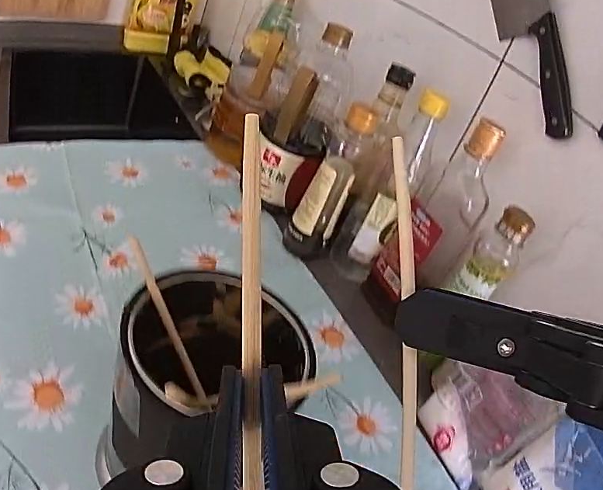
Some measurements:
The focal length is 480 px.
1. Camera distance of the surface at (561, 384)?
It's 0.105 m away.
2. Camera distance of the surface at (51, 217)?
It's 0.486 m away.
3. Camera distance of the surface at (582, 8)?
It's 0.369 m away.
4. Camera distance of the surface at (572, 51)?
It's 0.388 m away.
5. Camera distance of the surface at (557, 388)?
It's 0.107 m away.
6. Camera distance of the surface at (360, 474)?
It's 0.078 m away.
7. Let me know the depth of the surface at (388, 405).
I'd say 0.457 m.
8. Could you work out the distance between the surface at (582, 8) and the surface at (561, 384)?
Close to 0.429 m.
